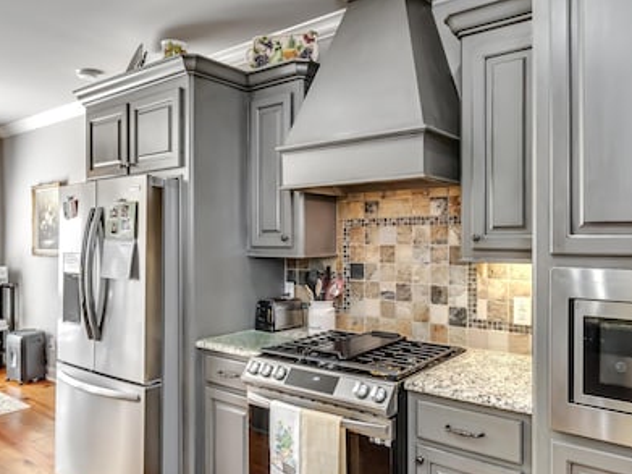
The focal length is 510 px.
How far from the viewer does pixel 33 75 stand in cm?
425

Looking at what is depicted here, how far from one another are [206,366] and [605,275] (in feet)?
6.75

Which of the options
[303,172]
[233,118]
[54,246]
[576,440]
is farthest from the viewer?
[54,246]

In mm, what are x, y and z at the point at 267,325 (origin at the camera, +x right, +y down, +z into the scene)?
(-270, 517, 2985)

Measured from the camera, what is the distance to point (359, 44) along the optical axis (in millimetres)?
2398

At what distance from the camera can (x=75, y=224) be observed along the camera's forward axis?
308cm

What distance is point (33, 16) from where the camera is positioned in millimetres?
3124

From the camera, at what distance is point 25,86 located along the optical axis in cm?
458

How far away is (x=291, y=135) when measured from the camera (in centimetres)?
252

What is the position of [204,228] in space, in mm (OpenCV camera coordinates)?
(-585, -40, 2818)

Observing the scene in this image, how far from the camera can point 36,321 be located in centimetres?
576

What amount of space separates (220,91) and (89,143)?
112 centimetres

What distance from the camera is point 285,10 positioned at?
2.87 m

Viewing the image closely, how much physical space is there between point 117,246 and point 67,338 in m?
0.74

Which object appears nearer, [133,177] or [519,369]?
[519,369]

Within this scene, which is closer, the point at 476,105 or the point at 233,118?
the point at 476,105

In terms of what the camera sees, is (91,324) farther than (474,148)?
Yes

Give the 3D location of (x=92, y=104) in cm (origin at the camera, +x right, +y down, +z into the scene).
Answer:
(-140, -84, 346)

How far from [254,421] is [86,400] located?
45.1 inches

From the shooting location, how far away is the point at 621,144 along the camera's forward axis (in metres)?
1.42

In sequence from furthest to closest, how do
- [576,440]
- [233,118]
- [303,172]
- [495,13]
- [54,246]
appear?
[54,246] → [233,118] → [303,172] → [495,13] → [576,440]

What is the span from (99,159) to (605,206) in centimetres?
299

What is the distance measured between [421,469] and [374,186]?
1.41 meters
